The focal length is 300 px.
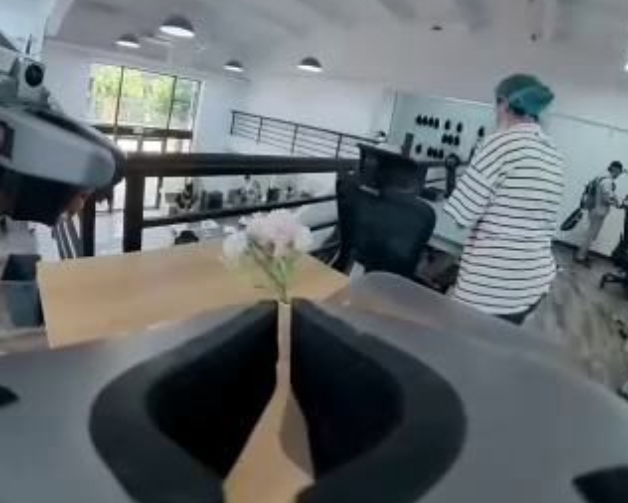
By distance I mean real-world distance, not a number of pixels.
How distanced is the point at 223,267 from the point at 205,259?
0.216ft

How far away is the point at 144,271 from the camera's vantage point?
75.6cm

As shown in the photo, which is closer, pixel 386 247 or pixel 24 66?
pixel 24 66

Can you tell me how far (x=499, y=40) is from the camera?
158.59 inches

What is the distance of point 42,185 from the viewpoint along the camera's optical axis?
6.69 inches

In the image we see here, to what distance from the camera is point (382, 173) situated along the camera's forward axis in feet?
3.647

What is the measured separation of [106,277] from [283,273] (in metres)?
0.472

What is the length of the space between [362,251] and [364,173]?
370 millimetres

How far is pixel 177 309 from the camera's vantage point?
2.202ft

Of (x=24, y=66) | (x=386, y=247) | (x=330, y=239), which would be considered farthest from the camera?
(x=330, y=239)

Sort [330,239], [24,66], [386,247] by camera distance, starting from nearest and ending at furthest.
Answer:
[24,66] → [386,247] → [330,239]

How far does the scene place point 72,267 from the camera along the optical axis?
2.174ft

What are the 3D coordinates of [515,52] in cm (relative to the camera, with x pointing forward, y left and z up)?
(395.4, -366.2, 314.7)

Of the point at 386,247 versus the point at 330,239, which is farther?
the point at 330,239

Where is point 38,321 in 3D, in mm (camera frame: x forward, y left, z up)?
(1186, 1310, -441)

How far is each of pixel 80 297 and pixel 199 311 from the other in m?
0.275

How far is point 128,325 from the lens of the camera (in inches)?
22.68

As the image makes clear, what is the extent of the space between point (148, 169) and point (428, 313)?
2.816 feet

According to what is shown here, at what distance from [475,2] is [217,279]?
5.320 m

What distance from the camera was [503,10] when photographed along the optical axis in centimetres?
326.5

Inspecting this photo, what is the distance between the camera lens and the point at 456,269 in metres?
1.438

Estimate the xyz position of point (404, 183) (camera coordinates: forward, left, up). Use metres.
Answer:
(1.107, -0.347, 0.243)

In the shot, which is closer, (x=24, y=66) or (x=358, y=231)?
(x=24, y=66)
